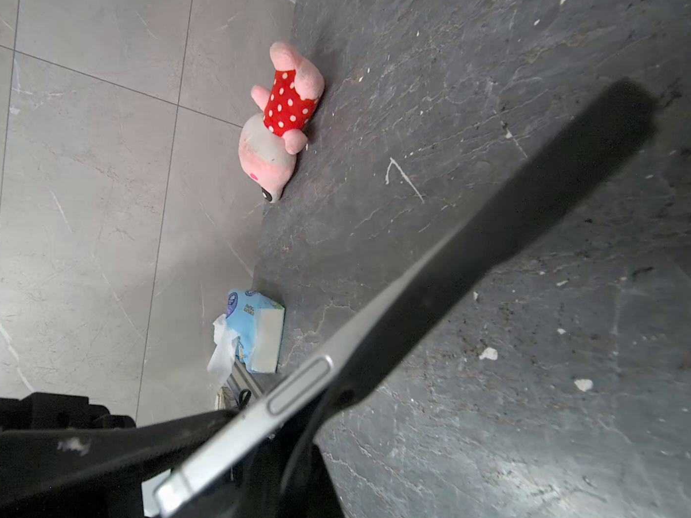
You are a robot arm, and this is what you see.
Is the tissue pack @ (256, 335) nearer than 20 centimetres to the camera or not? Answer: Nope.
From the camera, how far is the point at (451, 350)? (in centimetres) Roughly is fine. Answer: 26 centimetres from the camera.
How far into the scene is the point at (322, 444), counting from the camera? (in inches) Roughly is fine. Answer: 15 inches.
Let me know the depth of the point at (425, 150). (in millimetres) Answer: The point at (425, 150) sits about 312 millimetres away.
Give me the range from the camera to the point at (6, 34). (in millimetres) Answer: Somewhere near 443 millimetres.
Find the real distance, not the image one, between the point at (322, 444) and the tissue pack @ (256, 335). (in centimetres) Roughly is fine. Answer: Roughly 17 centimetres.
